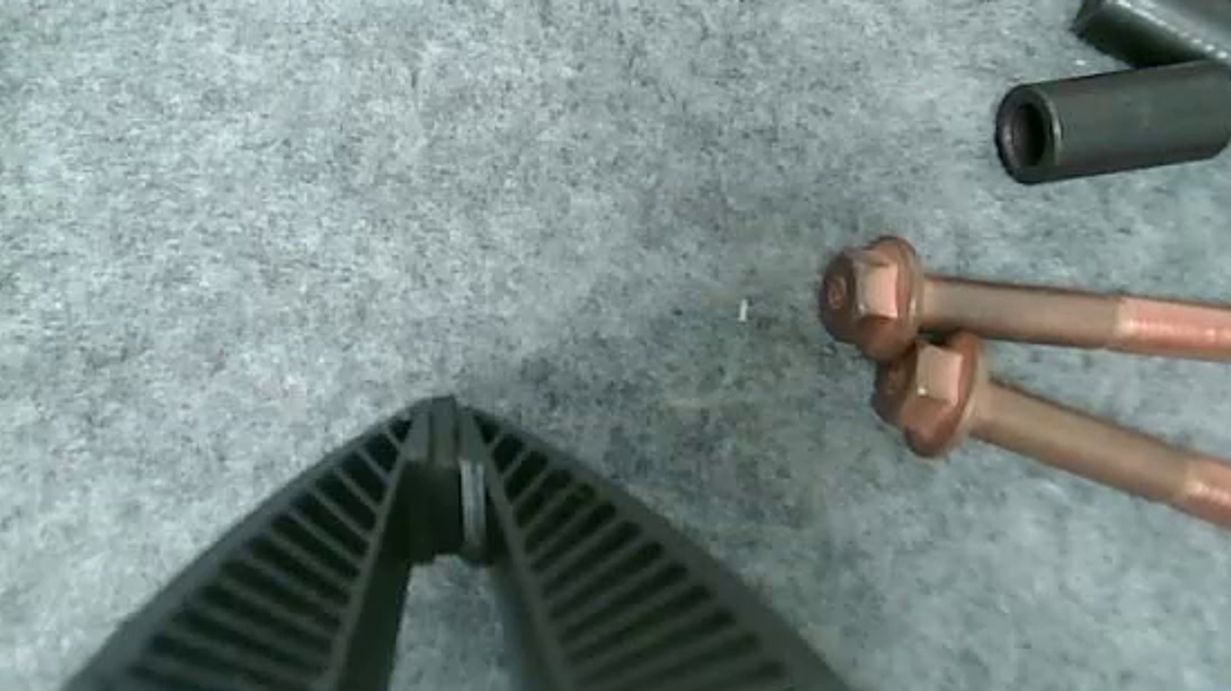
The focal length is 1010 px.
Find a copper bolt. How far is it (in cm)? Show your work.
Position in the image: (882, 300)
Edges: (820, 298), (1162, 300)
Apparent span = √((1162 - 820)² + (300 - 298)²) = 342 px
Real span ≈ 5.6 cm
Distance from the camera = focal length · real span / apparent span = 1010 · 5.6 / 342 = 16.5 cm
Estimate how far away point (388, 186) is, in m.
0.177
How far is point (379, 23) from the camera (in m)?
0.188
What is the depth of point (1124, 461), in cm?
15.6
